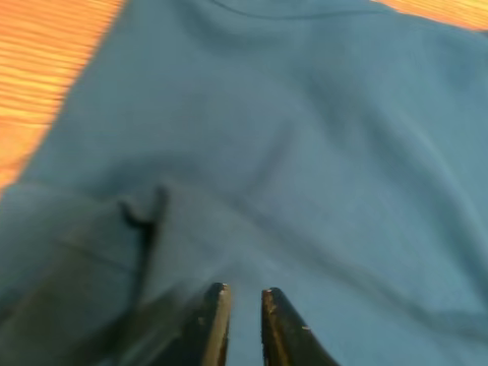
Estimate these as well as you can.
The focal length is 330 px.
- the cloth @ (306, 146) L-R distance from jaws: right by 36 millimeters
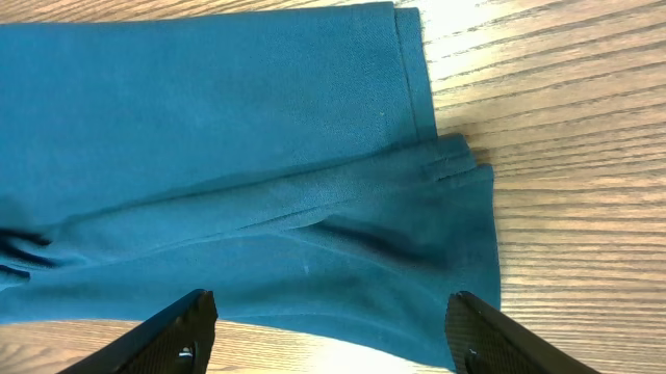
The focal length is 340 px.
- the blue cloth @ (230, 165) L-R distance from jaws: left by 76 millimeters
